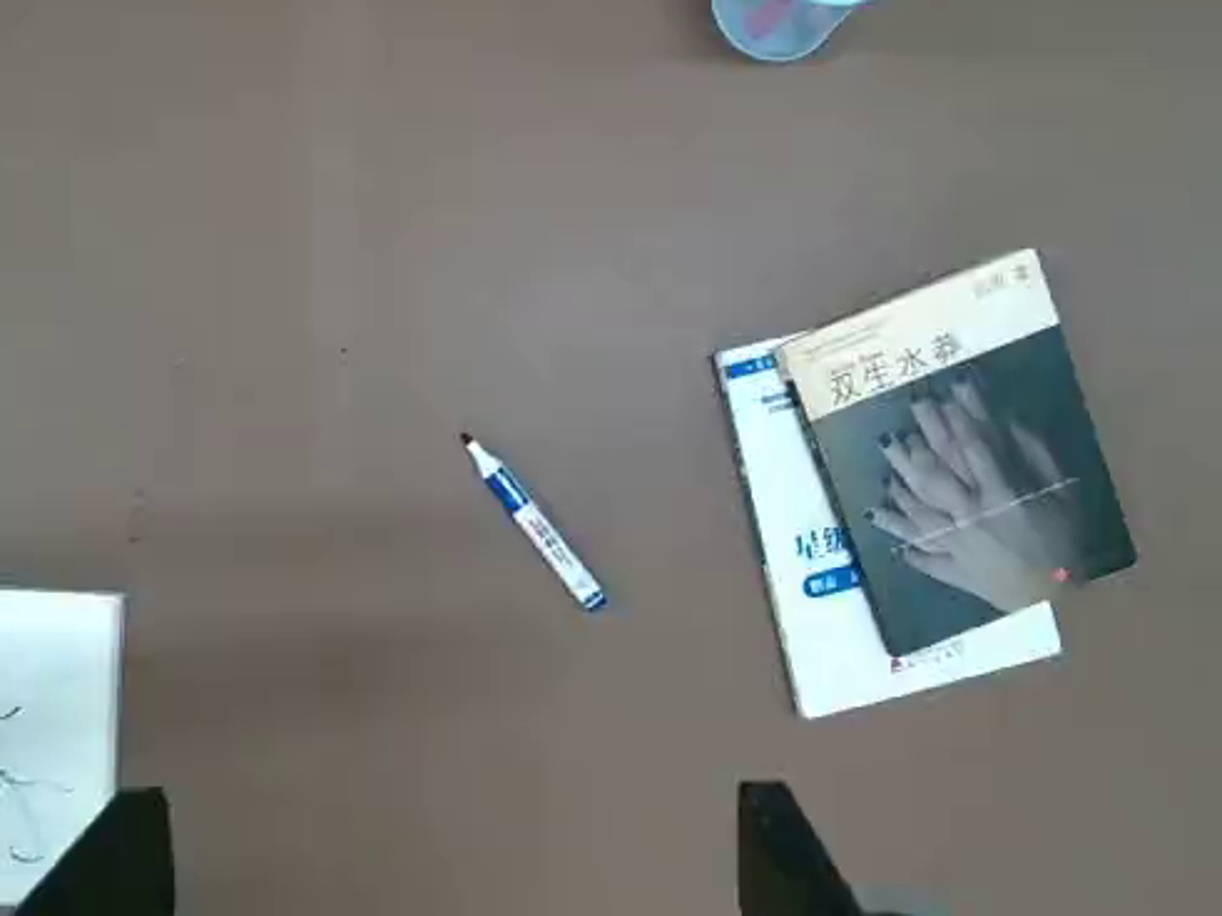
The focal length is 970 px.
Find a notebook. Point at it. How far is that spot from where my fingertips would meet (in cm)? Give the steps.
Where the fingertips would meet: pixel (463, 790), depth ~ 15.6 cm
Notebook: pixel (942, 397), depth ~ 58.4 cm
Forward = object depth - fingertip depth = 58.4 - 15.6 = 42.8 cm
Right of the fingertips ~ 26.7 cm
Down from the fingertips ~ -8.8 cm
Distance = sqrt(forward**2 + right**2 + down**2) = sqrt(42.8**2 + 26.7**2 + (-8.8)**2) = 51.2 cm
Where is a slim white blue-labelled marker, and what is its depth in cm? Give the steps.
Position in the image: (508, 491)
Edge pixels: (464, 433), (600, 609)
Apparent size = sqrt((600 - 464)**2 + (609 - 433)**2) = 222 px
Real size ~ 13.7 cm
Depth = focal length * real size / apparent size = 970 * 13.7 / 222 = 59.9 cm
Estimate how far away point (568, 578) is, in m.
0.596
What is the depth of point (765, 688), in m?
0.615
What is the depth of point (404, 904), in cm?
61.2
